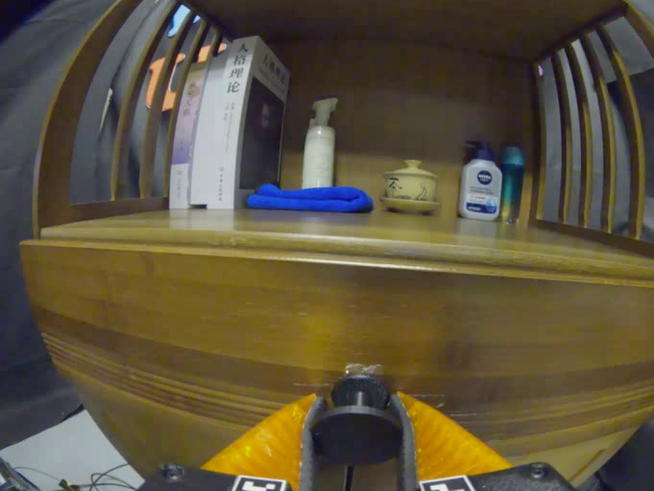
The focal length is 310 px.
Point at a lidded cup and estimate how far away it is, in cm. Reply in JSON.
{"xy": [411, 185], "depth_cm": 38.2}
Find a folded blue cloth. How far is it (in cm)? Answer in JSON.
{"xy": [309, 200], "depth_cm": 32.5}
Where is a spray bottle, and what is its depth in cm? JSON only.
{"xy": [318, 145], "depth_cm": 39.9}
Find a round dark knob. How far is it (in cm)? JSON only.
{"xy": [358, 420], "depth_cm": 10.4}
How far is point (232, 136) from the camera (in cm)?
29.3
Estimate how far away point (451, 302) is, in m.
0.133
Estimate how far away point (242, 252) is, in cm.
13.6
